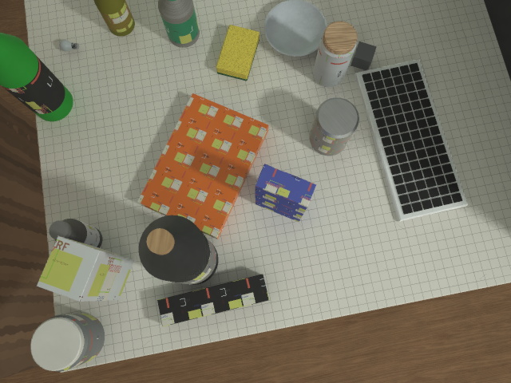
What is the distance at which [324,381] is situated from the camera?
5.371 ft

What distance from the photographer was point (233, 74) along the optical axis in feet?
3.02

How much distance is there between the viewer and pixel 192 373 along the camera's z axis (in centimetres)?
164.5

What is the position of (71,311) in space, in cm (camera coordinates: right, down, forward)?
(-32.7, 21.4, 84.0)

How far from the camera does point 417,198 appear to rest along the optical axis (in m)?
0.86

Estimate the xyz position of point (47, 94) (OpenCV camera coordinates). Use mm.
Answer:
(-365, -170, 829)

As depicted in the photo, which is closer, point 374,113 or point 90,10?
point 374,113

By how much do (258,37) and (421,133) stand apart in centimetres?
36.6

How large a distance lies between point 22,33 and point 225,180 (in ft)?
5.02

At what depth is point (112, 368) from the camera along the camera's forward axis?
1.65m

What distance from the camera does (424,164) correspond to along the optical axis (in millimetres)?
877

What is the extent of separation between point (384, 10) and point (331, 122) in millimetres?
332

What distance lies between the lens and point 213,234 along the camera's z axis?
83.6 centimetres

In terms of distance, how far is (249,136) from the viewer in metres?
0.88

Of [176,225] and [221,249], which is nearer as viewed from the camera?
[176,225]

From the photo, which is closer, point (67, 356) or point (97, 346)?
point (67, 356)

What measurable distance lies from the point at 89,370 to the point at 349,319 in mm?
931
